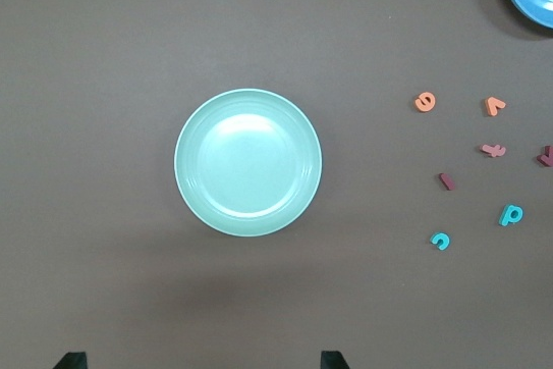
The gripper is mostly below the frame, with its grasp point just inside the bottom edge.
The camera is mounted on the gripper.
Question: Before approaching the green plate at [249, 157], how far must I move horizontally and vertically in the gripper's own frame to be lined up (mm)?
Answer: It's 35 mm right and 101 mm up in the gripper's frame.

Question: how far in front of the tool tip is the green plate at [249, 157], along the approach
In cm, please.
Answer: Approx. 39.0 cm.

